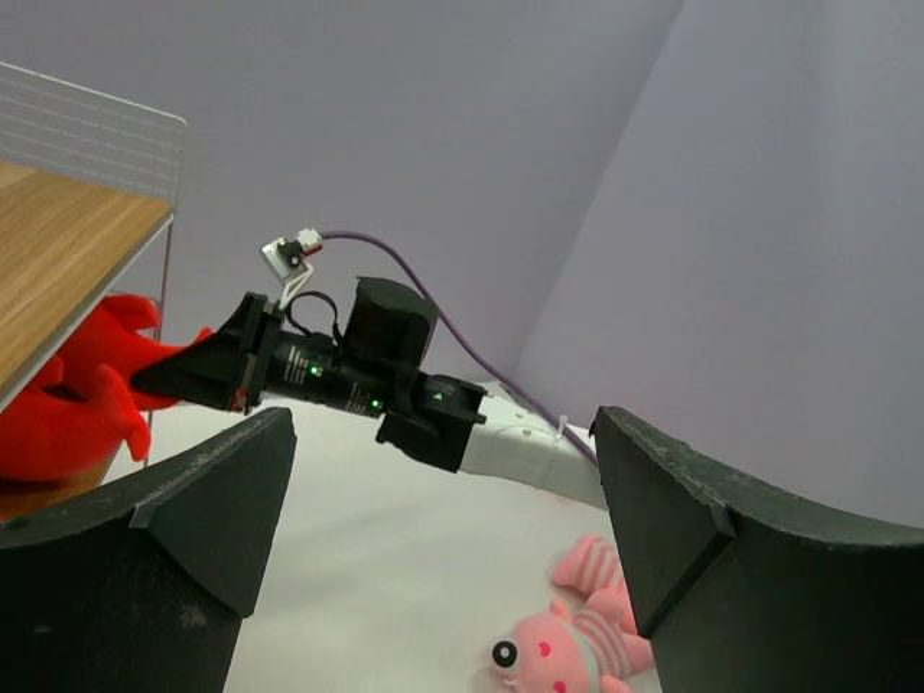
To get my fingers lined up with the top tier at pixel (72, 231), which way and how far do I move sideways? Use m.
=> 0.25 m left
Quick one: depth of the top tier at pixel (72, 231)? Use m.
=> 0.37 m
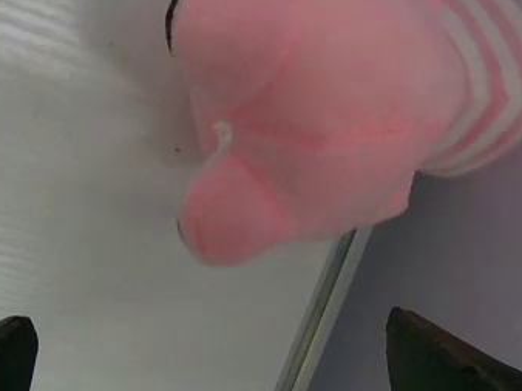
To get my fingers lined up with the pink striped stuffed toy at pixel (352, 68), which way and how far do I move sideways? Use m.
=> 0.04 m right
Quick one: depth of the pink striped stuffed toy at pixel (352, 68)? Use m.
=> 0.19 m
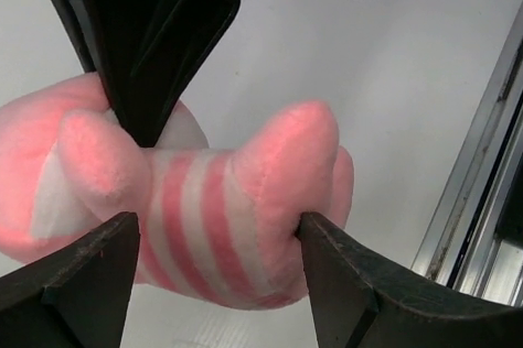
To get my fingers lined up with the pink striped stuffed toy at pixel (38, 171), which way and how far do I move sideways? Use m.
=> 0.06 m left
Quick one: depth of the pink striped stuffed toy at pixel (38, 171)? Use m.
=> 0.15 m
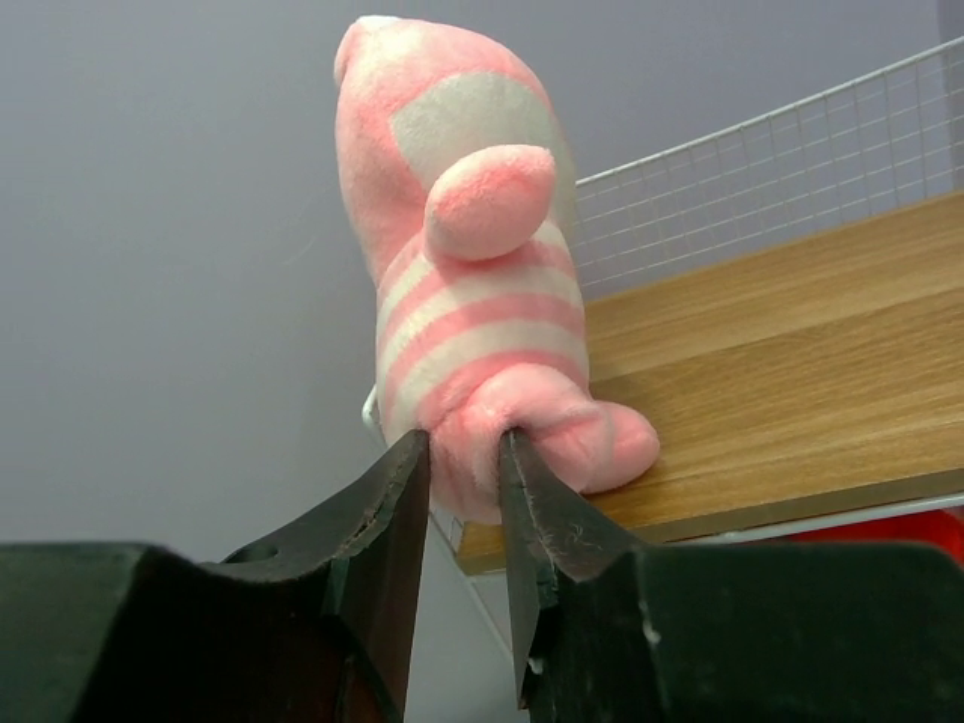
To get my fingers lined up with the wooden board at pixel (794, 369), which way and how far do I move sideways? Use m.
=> 0.12 m right
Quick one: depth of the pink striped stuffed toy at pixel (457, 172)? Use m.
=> 0.15 m
